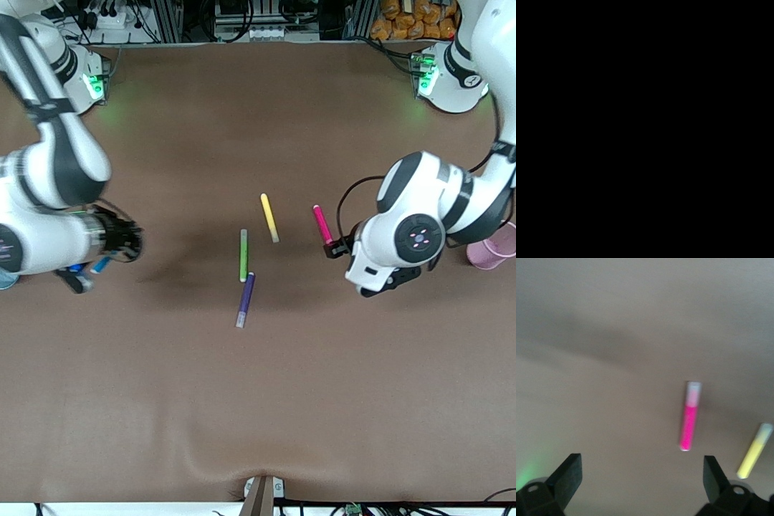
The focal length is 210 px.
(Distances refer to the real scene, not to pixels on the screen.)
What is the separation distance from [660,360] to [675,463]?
0.214 metres

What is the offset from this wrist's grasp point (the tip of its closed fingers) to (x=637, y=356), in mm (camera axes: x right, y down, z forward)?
(-7, -104, 109)

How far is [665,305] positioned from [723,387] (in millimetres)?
137

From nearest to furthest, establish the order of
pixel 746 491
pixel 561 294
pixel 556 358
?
1. pixel 746 491
2. pixel 561 294
3. pixel 556 358

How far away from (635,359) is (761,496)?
39.5cm

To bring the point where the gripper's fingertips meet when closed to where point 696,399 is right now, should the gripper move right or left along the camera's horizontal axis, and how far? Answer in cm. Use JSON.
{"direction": "right", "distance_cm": 7.4}

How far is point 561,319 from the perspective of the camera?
256 mm

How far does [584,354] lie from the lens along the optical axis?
280 millimetres

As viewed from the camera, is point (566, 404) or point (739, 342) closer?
point (739, 342)

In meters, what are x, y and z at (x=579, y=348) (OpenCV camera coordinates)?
(-0.085, -0.050, 0.275)

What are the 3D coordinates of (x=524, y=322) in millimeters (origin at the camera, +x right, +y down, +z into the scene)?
(-148, -79, 264)

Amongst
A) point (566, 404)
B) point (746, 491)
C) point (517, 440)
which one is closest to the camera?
point (746, 491)

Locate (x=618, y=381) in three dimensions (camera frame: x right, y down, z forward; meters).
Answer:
(-0.037, -0.008, 0.297)

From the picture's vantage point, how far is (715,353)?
0.850 ft

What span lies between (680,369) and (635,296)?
106mm

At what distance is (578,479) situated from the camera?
0.149 m

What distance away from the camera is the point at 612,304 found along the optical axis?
240mm

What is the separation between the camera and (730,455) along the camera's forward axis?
0.360 meters

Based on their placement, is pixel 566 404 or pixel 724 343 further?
pixel 566 404

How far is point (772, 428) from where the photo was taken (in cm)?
31.4

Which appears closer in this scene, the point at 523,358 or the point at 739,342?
the point at 739,342

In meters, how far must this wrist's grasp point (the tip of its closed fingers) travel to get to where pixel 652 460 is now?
0.235

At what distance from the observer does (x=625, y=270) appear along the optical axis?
0.220 m

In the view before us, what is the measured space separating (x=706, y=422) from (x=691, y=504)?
248mm

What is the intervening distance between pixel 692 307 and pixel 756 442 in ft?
0.790

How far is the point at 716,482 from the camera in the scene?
114 mm

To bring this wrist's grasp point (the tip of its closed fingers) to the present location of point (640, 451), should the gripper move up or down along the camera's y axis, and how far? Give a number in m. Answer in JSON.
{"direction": "down", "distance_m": 0.053}
